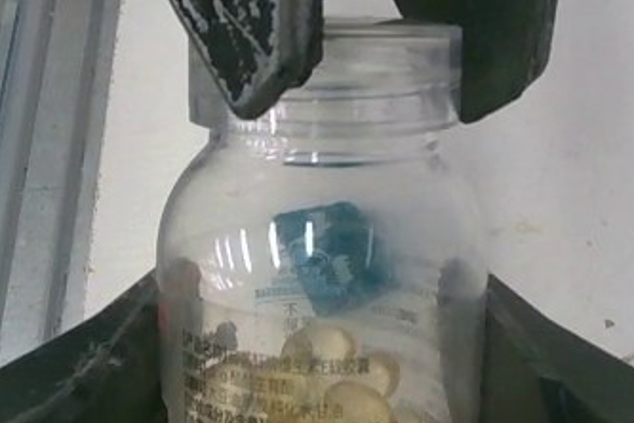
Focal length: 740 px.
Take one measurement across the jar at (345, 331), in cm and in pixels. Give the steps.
Physical span ≈ 4.6 cm
Edge pixels: (162, 331), (480, 331)
Span in the image = 480 − 162 = 318 px
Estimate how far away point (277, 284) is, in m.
0.10
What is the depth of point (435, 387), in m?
0.10
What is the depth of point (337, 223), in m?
0.09
